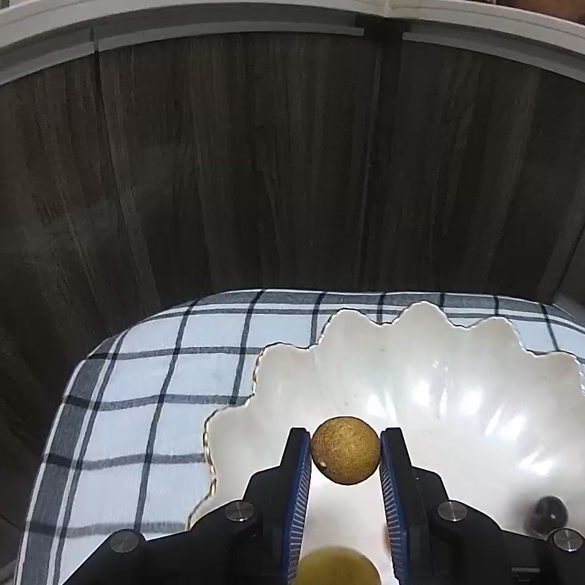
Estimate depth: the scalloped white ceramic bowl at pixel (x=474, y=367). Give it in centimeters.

28.2 cm

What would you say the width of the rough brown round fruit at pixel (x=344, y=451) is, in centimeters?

2.1 cm

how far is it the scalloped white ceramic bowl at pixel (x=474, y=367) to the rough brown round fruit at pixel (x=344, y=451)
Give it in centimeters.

20.0 cm

